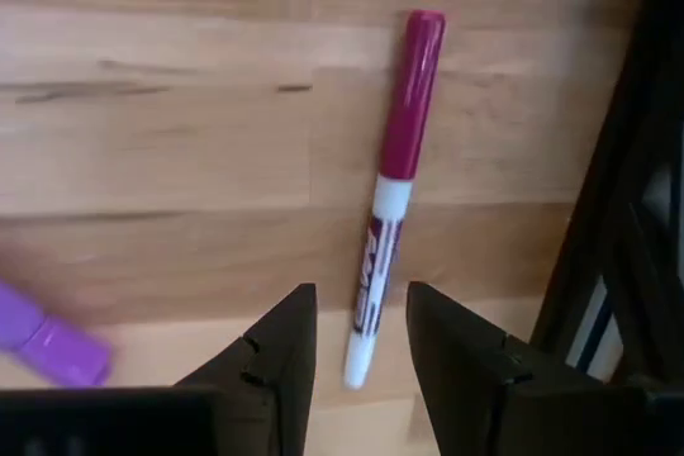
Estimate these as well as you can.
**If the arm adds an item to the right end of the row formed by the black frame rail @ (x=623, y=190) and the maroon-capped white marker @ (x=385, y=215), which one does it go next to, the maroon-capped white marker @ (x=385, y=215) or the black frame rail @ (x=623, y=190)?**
the black frame rail

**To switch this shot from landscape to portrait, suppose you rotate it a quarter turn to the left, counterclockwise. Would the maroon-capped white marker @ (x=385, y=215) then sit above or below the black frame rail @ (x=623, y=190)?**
below

